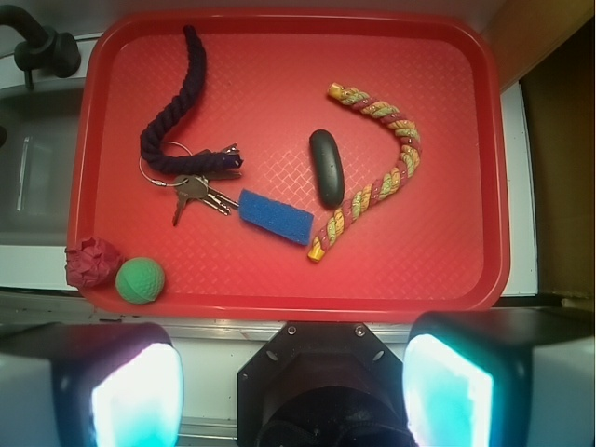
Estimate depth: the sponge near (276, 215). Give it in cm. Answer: 28.1 cm
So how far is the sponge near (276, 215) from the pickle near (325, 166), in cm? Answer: 6.3 cm
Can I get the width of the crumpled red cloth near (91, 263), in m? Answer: 0.049 m
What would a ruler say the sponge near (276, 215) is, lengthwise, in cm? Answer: 7.1 cm
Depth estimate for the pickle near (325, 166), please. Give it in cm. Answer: 27.8 cm
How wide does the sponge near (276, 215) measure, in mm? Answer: 28 mm
